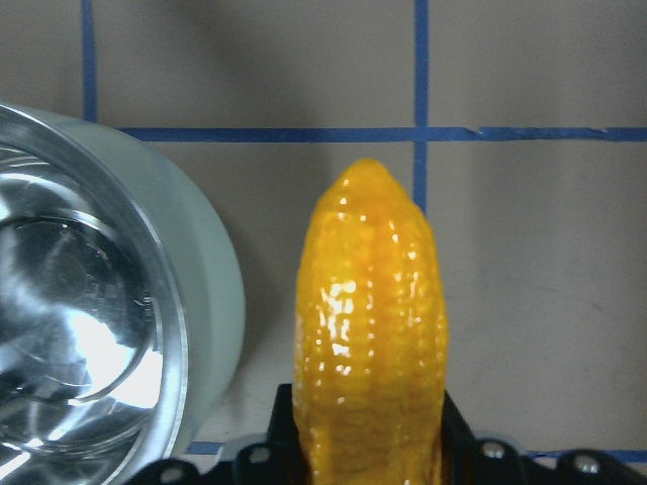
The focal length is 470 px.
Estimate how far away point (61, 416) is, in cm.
29.6
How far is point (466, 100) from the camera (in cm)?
33.4
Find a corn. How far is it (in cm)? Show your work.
Position in the image: (371, 322)
Opposite edges: (296, 320), (445, 324)
Span in the image = √((445 - 296)² + (324 - 320)²) = 149 px
Actual span ≈ 4.2 cm
Distance = focal length × actual span / span in the image = 470 × 4.2 / 149 = 13.2 cm
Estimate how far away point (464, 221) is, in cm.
34.0
